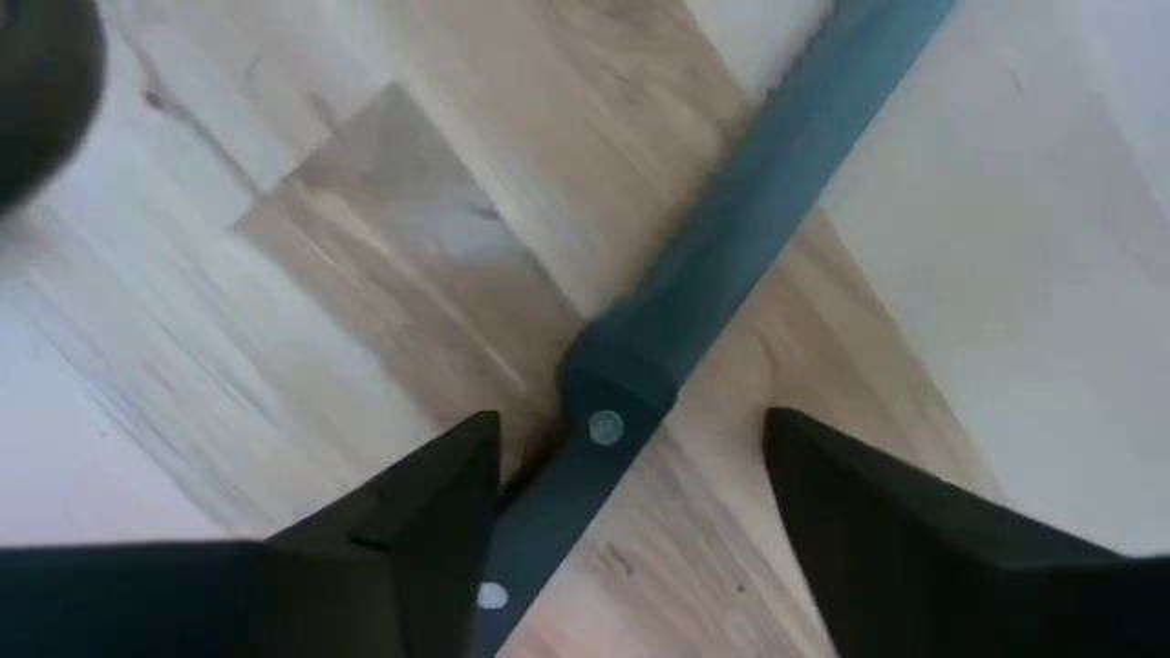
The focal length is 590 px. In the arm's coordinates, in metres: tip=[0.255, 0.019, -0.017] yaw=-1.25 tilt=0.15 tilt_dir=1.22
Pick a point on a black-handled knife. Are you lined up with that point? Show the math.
Black-handled knife: pixel (733, 275)
Spot straight below the gripper: (643, 437)
Gap right in the picture ≈ 0.014 m
Gap up in the picture ≈ 0.032 m
Picture right, in the arm's axes = (cos(yaw), sin(yaw)) = (cos(-1.25), sin(-1.25)) = (0.315, -0.949)
Picture up, in the arm's axes = (-sin(yaw), cos(yaw)) = (0.949, 0.315)
Move = gap right × picture right + gap up × picture up = 0.014 × (0.315, -0.949) + 0.032 × (0.949, 0.315) = (0.035, -0.003) m
New position = tip + move = (0.255, 0.019) + (0.035, -0.003) = (0.290, 0.016) m
Distance to move = √(0.035² + (-0.003)²) = 0.035 m
Lined up (within 0.02 m)? 0.035 ≥ 0.02, so no
